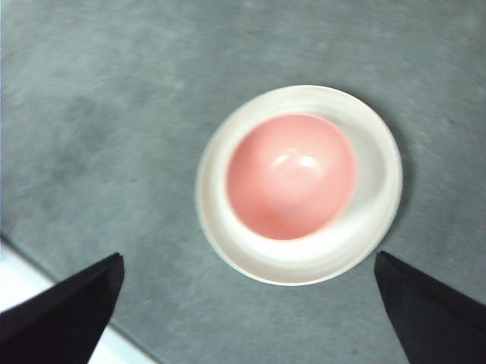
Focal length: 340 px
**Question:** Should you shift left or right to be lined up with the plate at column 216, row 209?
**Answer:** left

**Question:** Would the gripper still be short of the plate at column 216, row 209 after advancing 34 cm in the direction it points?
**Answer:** No.

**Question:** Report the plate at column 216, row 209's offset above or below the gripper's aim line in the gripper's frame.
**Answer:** Down 9.0 cm.

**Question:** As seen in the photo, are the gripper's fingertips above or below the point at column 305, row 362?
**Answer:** Above.

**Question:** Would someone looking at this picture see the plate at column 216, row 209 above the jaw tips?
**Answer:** Yes.

